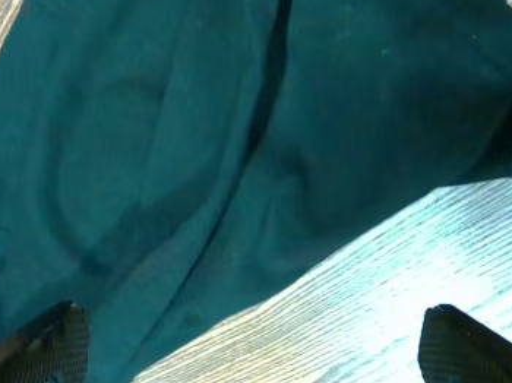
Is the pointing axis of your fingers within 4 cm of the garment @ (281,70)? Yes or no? Yes.
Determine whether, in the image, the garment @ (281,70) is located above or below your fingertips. Above.
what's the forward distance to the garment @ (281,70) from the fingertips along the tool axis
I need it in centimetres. 15 cm.
